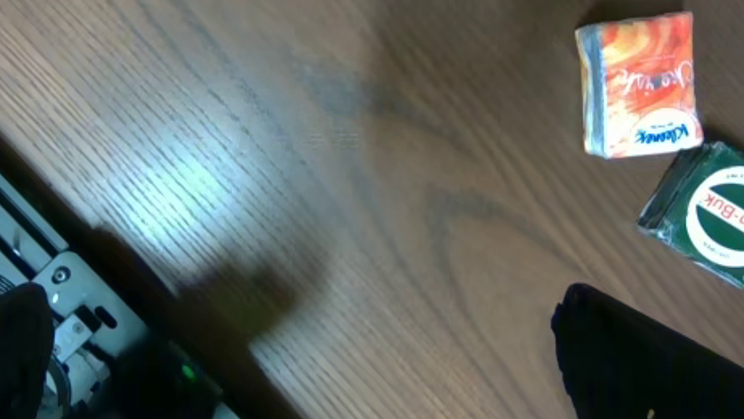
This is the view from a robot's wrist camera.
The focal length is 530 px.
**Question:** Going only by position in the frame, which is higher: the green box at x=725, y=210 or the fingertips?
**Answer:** The green box at x=725, y=210

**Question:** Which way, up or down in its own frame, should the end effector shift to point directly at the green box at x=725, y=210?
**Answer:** down

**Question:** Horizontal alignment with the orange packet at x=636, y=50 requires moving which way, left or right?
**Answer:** right

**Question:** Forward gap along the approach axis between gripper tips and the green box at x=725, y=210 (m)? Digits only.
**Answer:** 0.165

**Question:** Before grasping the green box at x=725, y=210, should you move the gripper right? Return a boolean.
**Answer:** True

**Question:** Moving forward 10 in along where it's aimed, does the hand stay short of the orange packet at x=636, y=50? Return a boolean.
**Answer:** False

